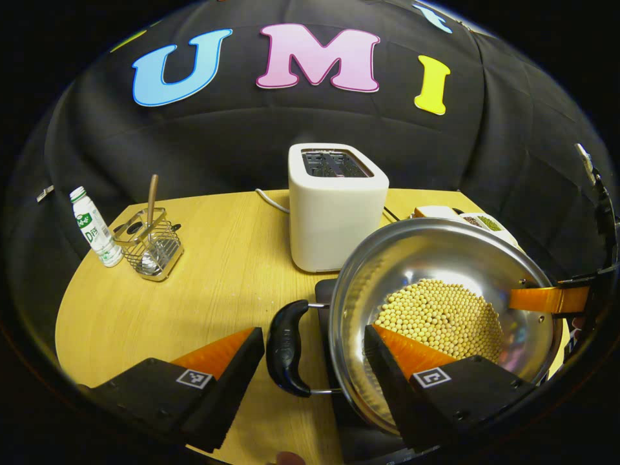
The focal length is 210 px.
### Ranking the steel pot at [416, 258] and the spot at [318, 261] by distance from the camera, which comes out farther? Tell me briefly.
The more distant is the spot at [318, 261].

### i need the depth for the wooden table at [209, 290]
Tell me briefly.
It's 28.8cm away.

### I want to know how far the white toaster at [335, 206] is from the camera. Tell me briefly.
23.3cm.

### I'm trying to tell which is farther from the camera, the spot at [364, 116] or the spot at [420, 306]. Tell me briefly.
The spot at [364, 116] lies farther out.

### The spot at [227, 212] farther than the spot at [238, 382] by? Tell me briefly.
The spot at [227, 212] is 38.4cm farther back.

### farther from camera: the spot at [416, 377] or the spot at [175, 290]? Tell me briefly.
Probably the spot at [175, 290].

